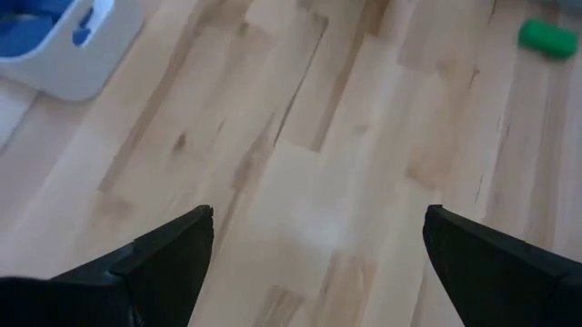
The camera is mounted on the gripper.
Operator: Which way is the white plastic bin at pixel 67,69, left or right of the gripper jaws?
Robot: With respect to the fingers, the white plastic bin at pixel 67,69 is located on the left.
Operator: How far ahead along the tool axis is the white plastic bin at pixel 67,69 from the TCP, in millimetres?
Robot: Along the gripper's pointing direction, the white plastic bin at pixel 67,69 lies ahead of the fingertips by 153 mm.
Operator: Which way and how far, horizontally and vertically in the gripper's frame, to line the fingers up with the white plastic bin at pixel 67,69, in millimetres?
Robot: The in-plane displacement from the gripper axis to the white plastic bin at pixel 67,69 amounts to 195 mm left and 49 mm up.
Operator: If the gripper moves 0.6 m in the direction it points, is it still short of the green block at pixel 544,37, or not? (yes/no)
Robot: no
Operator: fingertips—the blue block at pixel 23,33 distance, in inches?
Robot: The blue block at pixel 23,33 sits 13.3 in from the gripper's fingertips.
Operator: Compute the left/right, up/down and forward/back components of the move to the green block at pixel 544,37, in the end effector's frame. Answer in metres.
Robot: The TCP reaches the green block at pixel 544,37 after a tool-frame translation of 0.282 m right, 0.081 m up and 0.277 m forward.
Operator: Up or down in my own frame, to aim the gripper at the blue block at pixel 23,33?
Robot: In gripper coordinates, pointing straight at the blue block at pixel 23,33 requires the gripper to move up.
